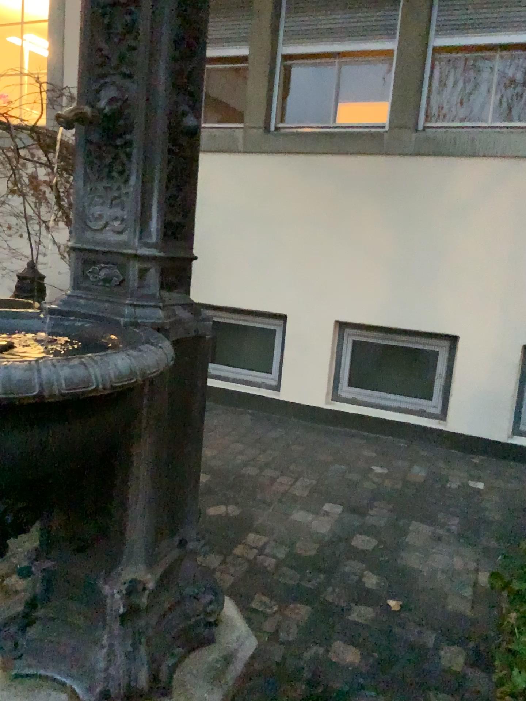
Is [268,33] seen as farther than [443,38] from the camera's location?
Yes

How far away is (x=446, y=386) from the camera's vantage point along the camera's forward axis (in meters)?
3.58

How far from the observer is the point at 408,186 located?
347cm

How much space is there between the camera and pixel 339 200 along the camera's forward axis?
3.64m

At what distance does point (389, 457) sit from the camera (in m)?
3.30

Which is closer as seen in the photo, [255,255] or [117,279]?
[117,279]

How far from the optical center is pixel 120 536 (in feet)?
4.67

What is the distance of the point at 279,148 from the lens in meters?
3.72

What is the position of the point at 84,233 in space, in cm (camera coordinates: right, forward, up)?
(-43, 140, 27)

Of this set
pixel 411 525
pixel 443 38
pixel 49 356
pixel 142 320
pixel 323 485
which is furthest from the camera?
pixel 443 38

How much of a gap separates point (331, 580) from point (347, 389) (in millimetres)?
1842

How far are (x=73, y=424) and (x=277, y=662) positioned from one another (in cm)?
115

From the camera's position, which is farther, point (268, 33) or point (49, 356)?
point (268, 33)

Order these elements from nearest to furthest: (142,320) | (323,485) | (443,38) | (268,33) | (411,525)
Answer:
(142,320), (411,525), (323,485), (443,38), (268,33)

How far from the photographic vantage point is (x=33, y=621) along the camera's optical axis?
151 centimetres

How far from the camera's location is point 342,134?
3.59 metres

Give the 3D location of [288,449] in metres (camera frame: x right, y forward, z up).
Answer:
(0.15, 3.33, -0.61)

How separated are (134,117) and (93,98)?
13 cm

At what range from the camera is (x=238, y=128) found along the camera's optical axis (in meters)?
3.87

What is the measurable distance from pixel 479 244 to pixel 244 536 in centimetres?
214

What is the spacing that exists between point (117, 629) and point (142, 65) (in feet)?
4.33

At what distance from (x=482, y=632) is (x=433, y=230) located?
2.25m

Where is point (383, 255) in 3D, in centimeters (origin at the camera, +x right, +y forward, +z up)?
(75, 357, 54)
